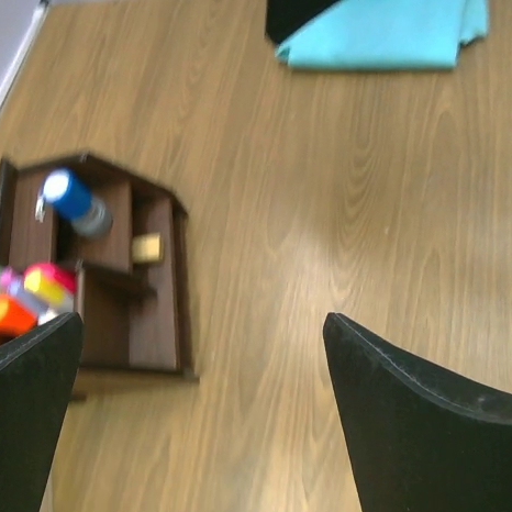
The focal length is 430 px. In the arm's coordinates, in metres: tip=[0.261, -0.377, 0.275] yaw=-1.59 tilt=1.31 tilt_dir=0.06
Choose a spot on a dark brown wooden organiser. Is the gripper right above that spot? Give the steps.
Dark brown wooden organiser: pixel (133, 307)
Going straight down, the gripper lands at: (298, 407)
Offset right in the image: about -0.137 m
Offset up in the image: about 0.086 m
Image right, in the arm's axes = (cos(yaw), sin(yaw)) = (cos(-1.59), sin(-1.59)) = (-0.019, -1.000)
Image up, in the arm's axes = (-sin(yaw), cos(yaw)) = (1.000, -0.019)
Move = offset right * image right + offset up * image up = -0.137 * (-0.019, -1.000) + 0.086 * (1.000, -0.019) = (0.089, 0.135) m
Goal = tip + move = (0.261, -0.377) + (0.089, 0.135) = (0.350, -0.242) m
Distance to move = sqrt(0.089^2 + 0.135^2) = 0.162 m
Lined up (within 0.02 m)? 0.162 >= 0.02, so no
